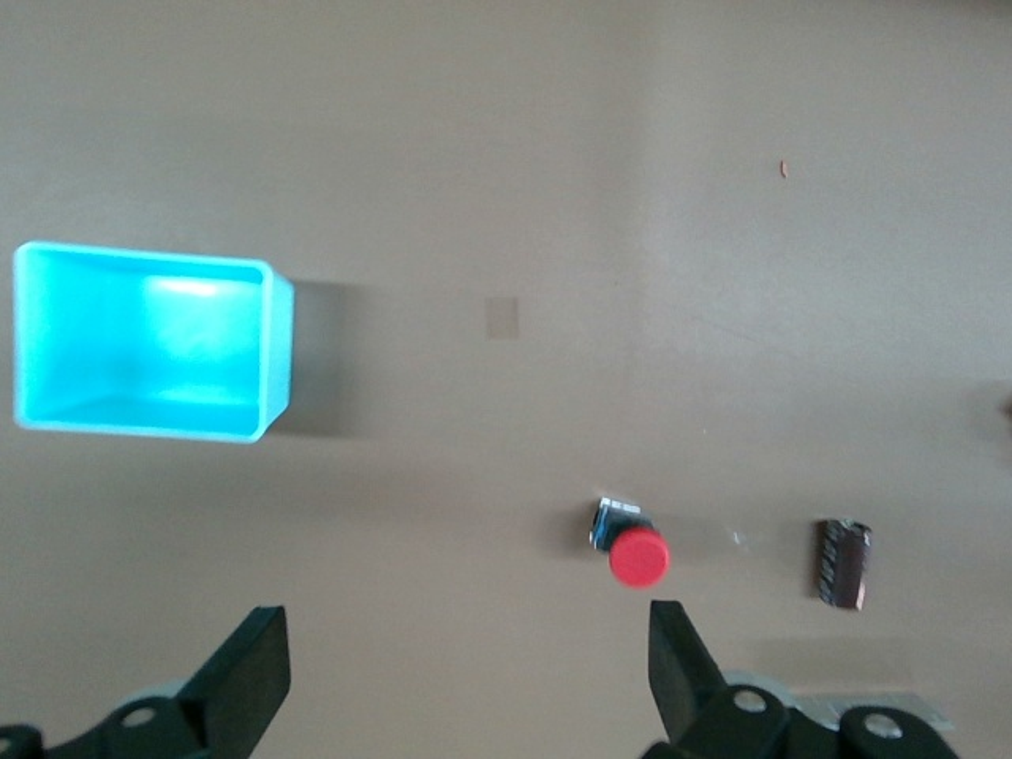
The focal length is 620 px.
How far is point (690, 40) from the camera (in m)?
0.431
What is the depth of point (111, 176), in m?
0.422
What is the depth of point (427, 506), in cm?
46.2
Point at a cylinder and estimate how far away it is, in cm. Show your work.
Pixel: (842, 563)
Edge pixels: (837, 608), (844, 518)
Span in the image = sqrt((844 - 837)^2 + (608 - 518)^2) = 90 px
Actual span: about 6.8 cm
Depth = focal length * actual span / span in the image = 620 * 6.8 / 90 = 46.8 cm
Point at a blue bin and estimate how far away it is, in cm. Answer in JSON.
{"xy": [151, 340], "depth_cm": 43.8}
